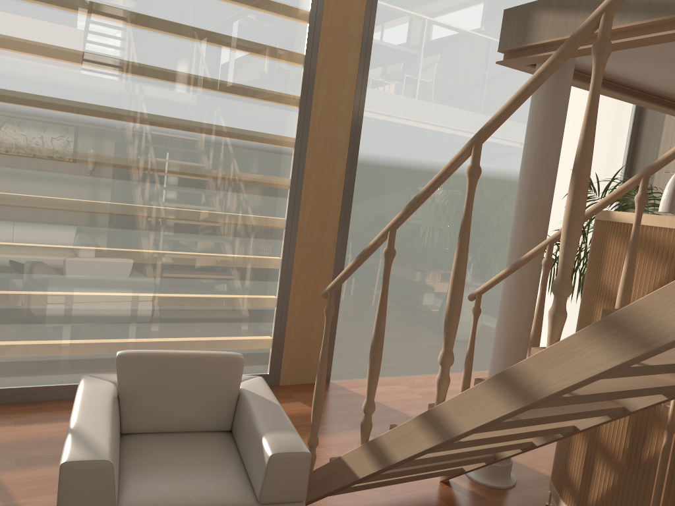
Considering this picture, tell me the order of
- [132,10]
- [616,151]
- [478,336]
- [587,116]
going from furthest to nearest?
[616,151] → [478,336] → [132,10] → [587,116]

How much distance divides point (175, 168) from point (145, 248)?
0.58 metres

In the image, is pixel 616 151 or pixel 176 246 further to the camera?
pixel 616 151

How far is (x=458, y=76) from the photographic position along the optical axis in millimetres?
5023

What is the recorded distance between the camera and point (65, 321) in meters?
3.77

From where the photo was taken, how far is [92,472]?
197 centimetres

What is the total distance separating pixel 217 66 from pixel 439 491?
9.97ft

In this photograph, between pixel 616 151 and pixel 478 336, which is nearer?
pixel 478 336

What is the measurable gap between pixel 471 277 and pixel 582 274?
37.7 inches

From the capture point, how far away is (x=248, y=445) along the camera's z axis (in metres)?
2.45

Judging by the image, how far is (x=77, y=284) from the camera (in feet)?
12.4

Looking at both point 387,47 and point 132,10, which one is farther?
point 387,47

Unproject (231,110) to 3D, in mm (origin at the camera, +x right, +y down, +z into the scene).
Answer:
(-744, -998, 4088)

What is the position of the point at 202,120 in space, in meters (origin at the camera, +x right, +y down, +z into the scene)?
(-0.93, -0.90, 4.00)

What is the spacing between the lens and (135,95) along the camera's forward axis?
3768 mm

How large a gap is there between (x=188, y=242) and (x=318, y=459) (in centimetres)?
172

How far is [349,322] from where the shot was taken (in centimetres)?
486

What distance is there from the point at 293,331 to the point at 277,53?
6.86 ft

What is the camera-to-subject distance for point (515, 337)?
331 cm

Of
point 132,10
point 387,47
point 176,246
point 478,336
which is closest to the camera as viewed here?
point 132,10

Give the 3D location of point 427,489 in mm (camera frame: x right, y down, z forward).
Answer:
(499, 1312, 3244)

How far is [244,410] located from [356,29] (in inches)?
121

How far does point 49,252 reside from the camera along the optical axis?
12.0ft
